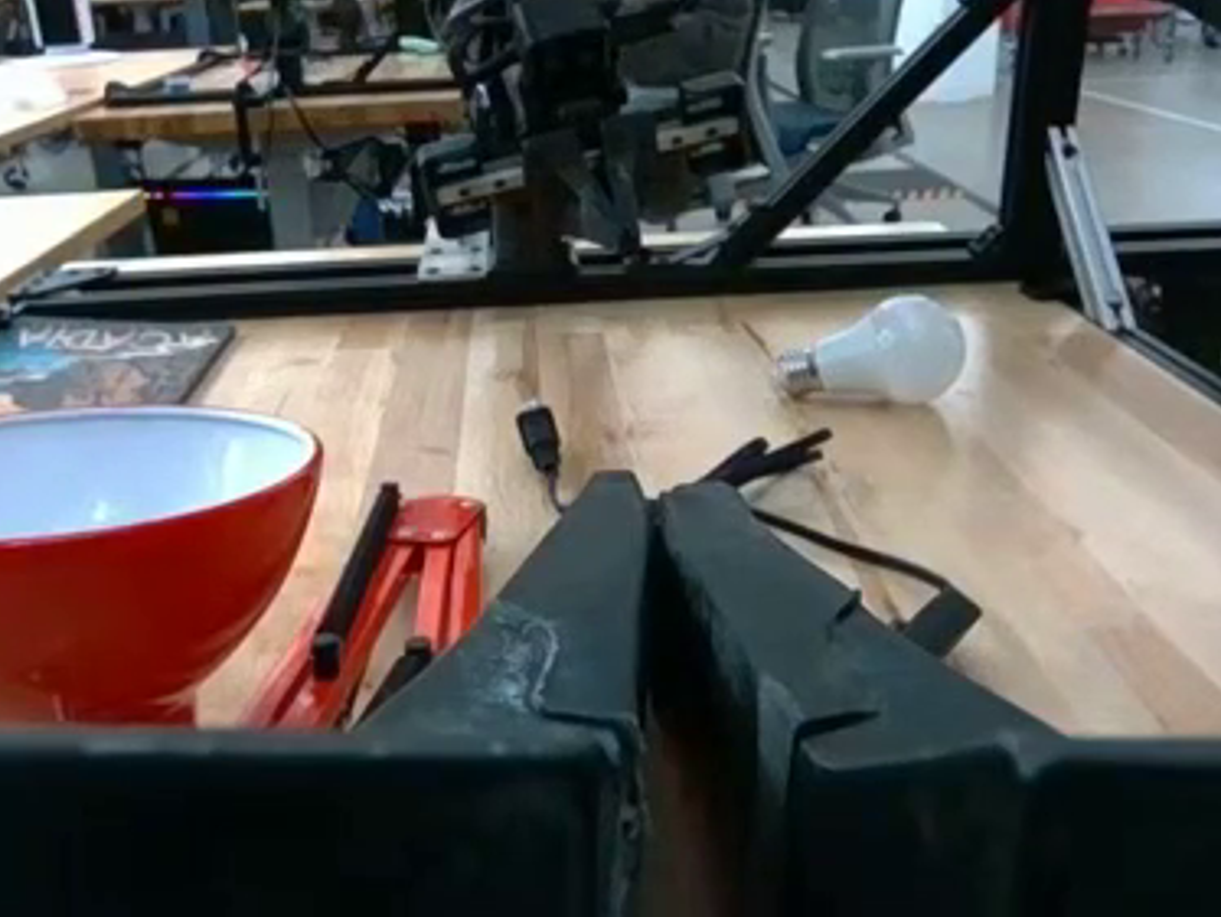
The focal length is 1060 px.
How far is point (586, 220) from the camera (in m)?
0.553
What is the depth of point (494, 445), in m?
0.551
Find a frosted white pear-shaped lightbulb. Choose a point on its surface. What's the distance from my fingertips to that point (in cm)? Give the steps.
Where the fingertips would meet: at (653, 524), depth: about 11.0 cm
Frosted white pear-shaped lightbulb: at (892, 357), depth: about 56.2 cm
Ahead = object depth - fingertip depth = 56.2 - 11.0 = 45.2 cm
Right of the fingertips: about 16.9 cm
Down from the fingertips: about -1.0 cm
Total distance = sqrt(ahead^2 + right^2 + down^2) = sqrt(45.2^2 + 16.9^2 + (-1.0)^2) = 48.3 cm
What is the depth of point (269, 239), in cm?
235.1
